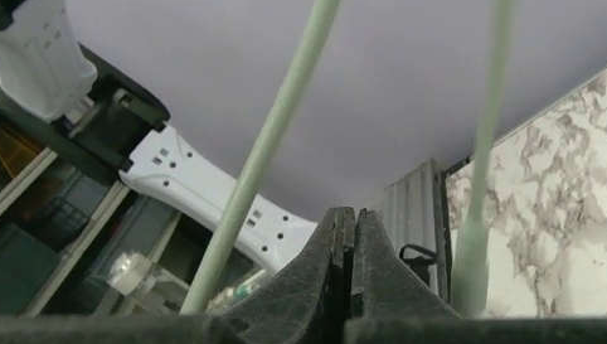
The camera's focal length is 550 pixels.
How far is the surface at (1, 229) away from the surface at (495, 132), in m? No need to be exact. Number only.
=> 2.02
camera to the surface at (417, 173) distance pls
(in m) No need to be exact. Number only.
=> 0.80
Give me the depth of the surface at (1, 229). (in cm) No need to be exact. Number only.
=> 218
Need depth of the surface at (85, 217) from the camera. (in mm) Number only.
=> 2455
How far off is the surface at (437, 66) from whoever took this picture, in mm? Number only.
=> 702
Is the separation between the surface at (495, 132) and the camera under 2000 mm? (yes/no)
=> Yes.
